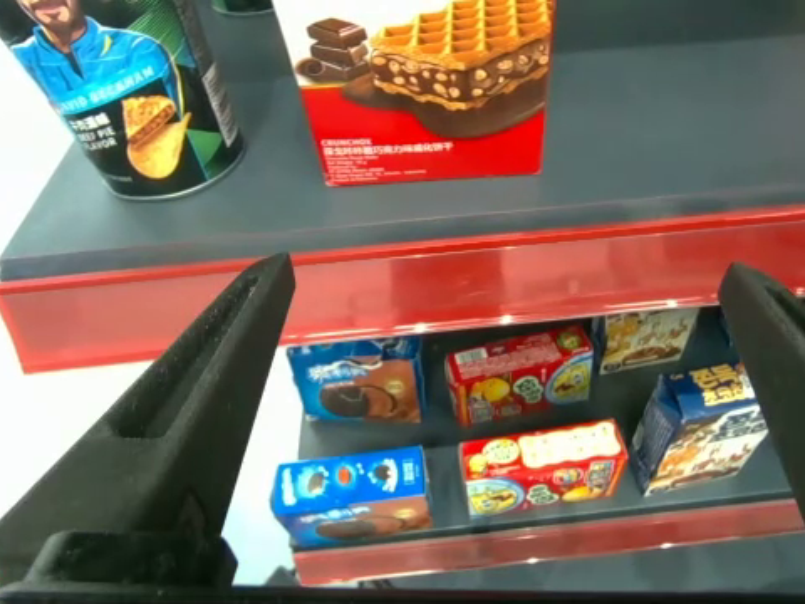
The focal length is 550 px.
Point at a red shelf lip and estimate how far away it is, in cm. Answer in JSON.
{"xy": [673, 529], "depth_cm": 54.7}
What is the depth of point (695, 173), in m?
0.240
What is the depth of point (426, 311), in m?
0.235
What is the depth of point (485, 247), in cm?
22.3
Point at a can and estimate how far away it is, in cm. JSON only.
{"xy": [114, 56], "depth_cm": 19.4}
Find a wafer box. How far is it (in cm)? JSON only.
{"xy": [420, 69], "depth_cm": 20.0}
